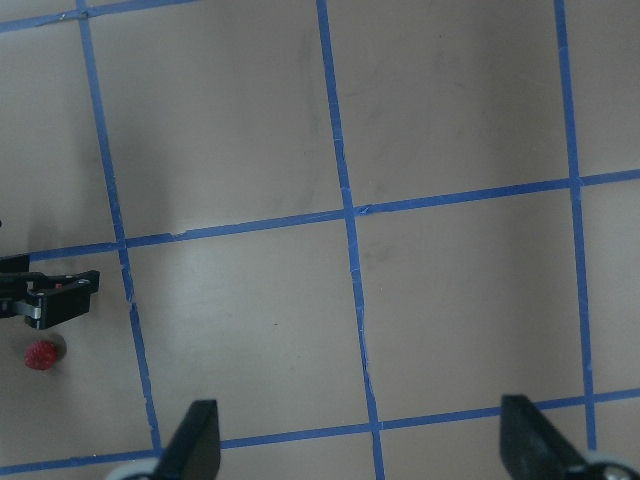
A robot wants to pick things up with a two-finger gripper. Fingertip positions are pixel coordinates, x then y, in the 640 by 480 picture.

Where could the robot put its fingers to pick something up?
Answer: [[34, 333], [60, 372]]

